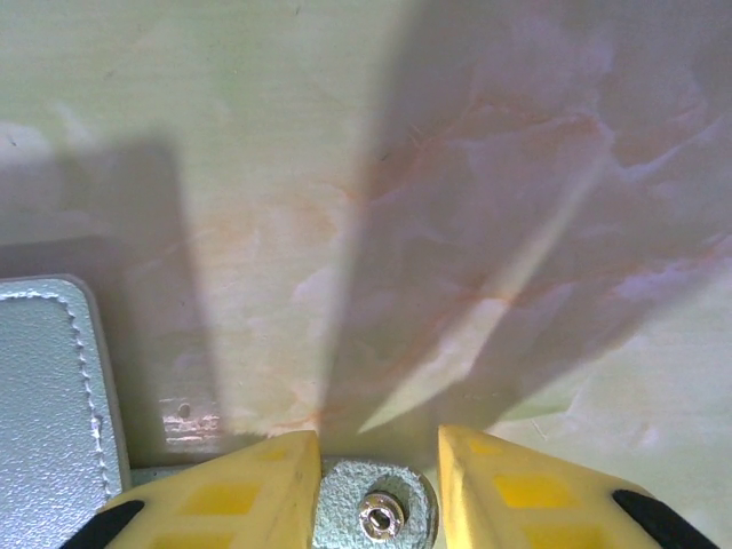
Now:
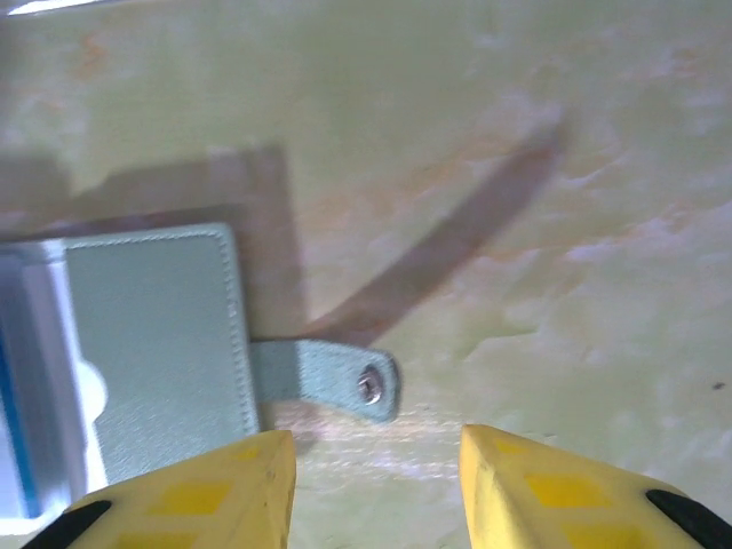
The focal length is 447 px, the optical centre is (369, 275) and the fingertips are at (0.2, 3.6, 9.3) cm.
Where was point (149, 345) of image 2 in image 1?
out of view
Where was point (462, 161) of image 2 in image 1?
[449, 141]
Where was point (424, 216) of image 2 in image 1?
[388, 238]
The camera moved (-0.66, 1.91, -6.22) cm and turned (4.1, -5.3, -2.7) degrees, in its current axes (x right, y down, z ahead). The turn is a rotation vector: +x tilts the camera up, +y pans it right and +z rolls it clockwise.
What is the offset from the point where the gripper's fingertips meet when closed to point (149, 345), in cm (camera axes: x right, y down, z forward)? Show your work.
Match in image 1: out of view, so can't triangulate
Depth by eye ≈ 15.0 cm
Right of the camera = (x - centre x) * depth / focal length = (149 - 369) * 15.0 / 447 = -7.4 cm
Down from the camera = (y - centre y) * depth / focal length = (345 - 275) * 15.0 / 447 = 2.3 cm
Offset = (right, down, depth) - fingertips = (-7.4, 2.3, 15.0) - (0.2, 3.6, 9.3) = (-7.6, -1.3, 5.7) cm
If I closed now, would that point be between the fingertips? no
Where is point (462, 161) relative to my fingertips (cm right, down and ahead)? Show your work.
Match in image 1: (449, 141)
Lens distortion: small
Corrected for the turn = (449, 141) rotated by (-4.1, 5.3, 2.7) degrees = (496, 178)
Disparity in x = 496 - 462 = 34 px
Pixels from centre = 496 - 369 = 127 px
Depth = (focal length * move right - pixels from centre * move ahead) / disparity = (447 * (-0.66) - 127 * (-6.22)) / 34 = (-295.02 - (-789.94)) / 34 = 494.92 / 34 = 14.6 cm
Right of the camera = (x - centre x) * depth / focal length = (462 - 369) * 14.6 / 447 = 3.0 cm
Down from the camera = (y - centre y) * depth / focal length = (161 - 275) * 14.6 / 447 = -3.7 cm
Offset = (right, down, depth) - fingertips = (3.0, -3.7, 14.6) - (0.2, 3.6, 9.3) = (2.8, -7.3, 5.3) cm
If I closed now, would that point be between the fingertips? no
